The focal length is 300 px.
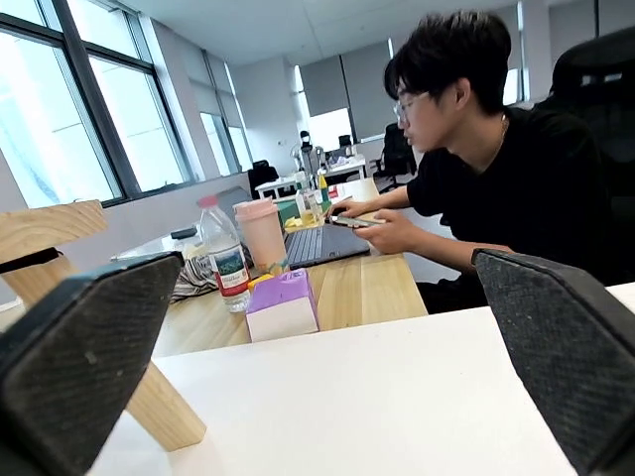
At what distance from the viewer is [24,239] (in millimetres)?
174

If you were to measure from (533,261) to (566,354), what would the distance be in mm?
22

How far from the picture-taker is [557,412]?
0.067 m

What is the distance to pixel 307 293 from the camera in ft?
1.487

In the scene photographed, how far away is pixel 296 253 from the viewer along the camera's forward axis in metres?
0.793

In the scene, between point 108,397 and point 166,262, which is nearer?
point 108,397

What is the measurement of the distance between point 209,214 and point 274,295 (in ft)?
0.689

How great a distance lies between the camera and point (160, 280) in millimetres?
84

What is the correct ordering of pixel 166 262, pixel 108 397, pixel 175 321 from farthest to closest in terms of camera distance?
pixel 175 321, pixel 166 262, pixel 108 397

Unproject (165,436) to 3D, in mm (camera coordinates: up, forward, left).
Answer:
(-183, 289, 153)

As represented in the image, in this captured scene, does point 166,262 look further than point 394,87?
No

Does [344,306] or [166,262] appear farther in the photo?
[344,306]

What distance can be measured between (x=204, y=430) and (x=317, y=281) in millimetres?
359

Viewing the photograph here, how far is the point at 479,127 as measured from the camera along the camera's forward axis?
0.628m

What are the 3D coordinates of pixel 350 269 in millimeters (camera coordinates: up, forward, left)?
(-51, 653, -57)

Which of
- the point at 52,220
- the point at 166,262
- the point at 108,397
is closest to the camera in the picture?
the point at 108,397

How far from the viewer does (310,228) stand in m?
1.023

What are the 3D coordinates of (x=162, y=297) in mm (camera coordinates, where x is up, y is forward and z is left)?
(-15, 85, 46)

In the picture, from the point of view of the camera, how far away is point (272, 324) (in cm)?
44.5

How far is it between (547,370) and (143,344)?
0.317ft

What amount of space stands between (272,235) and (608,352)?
0.606m

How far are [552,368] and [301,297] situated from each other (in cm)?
39.0

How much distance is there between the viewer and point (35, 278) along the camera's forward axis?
201mm
